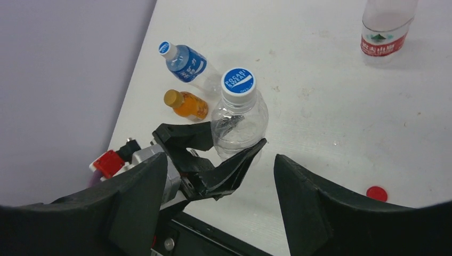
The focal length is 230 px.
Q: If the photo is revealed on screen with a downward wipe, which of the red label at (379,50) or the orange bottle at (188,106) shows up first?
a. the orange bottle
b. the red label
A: b
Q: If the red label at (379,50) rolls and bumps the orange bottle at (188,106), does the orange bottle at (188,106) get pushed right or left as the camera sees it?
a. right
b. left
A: b
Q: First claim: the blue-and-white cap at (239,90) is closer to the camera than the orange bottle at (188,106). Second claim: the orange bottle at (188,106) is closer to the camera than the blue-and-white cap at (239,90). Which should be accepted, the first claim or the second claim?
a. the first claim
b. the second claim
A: a
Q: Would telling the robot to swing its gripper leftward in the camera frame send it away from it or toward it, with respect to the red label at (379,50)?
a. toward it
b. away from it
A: b
